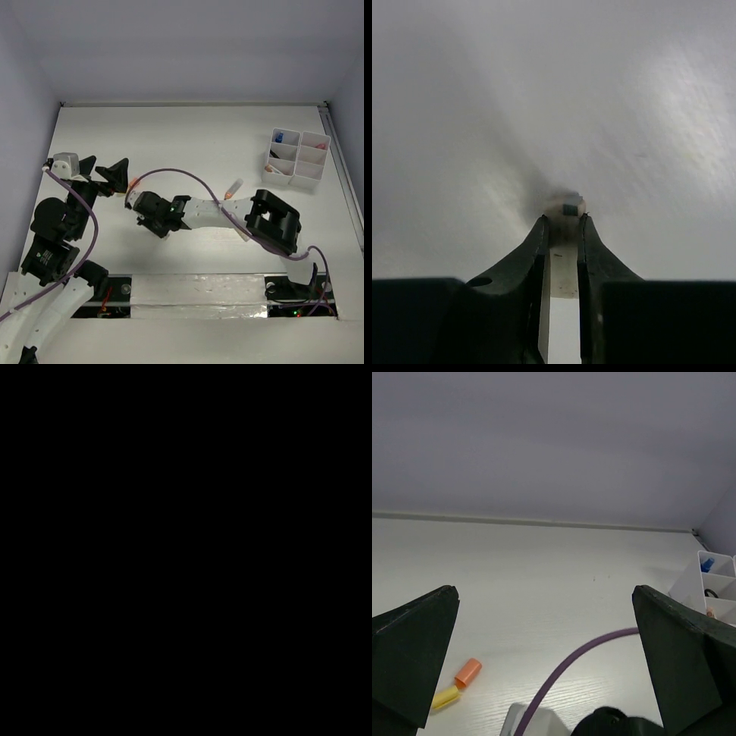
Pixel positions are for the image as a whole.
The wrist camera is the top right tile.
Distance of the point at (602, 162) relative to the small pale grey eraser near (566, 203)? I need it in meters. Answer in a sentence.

From the small pale grey eraser near (566, 203) to the point at (602, 162) it is 0.027 m.

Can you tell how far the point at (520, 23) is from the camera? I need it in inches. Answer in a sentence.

The point at (520, 23) appears at a camera distance of 4.9 in.

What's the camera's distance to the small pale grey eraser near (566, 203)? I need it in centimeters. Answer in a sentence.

From the lens, the small pale grey eraser near (566, 203) is about 14.5 cm away.

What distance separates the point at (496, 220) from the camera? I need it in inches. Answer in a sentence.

The point at (496, 220) is at a depth of 6.1 in.

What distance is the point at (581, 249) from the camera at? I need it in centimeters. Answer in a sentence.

The point at (581, 249) has a depth from the camera of 10.2 cm.

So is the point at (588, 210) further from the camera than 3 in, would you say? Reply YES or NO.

YES.

